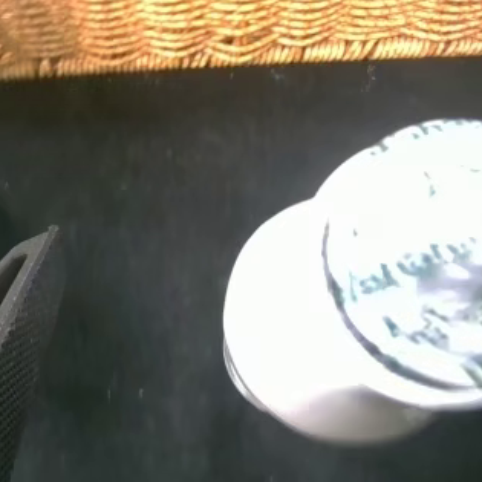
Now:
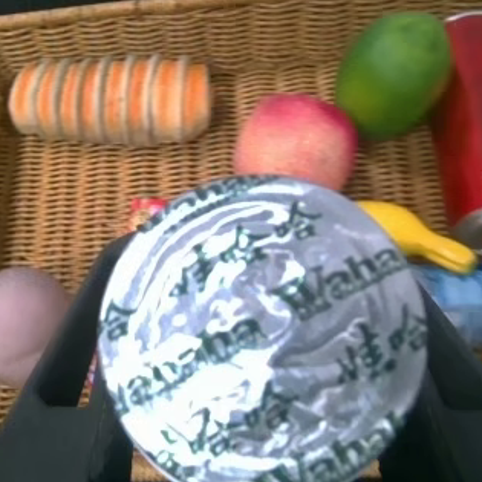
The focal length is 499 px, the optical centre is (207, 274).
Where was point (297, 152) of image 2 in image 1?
out of view
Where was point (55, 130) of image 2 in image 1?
out of view
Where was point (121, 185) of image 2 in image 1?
out of view
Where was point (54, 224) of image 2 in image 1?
out of view
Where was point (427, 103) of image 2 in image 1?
out of view
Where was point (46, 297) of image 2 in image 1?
out of view
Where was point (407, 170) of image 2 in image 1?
out of view
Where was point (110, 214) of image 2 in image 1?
out of view
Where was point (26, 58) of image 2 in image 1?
out of view
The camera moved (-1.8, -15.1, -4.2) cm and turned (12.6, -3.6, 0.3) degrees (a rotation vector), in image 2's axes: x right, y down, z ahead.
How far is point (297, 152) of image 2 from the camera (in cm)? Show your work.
Same point in image 1: out of view, so can't triangulate
Depth by eye: about 27.8 cm
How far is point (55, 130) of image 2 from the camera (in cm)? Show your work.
Same point in image 1: out of view, so can't triangulate
Depth by eye: about 35.3 cm
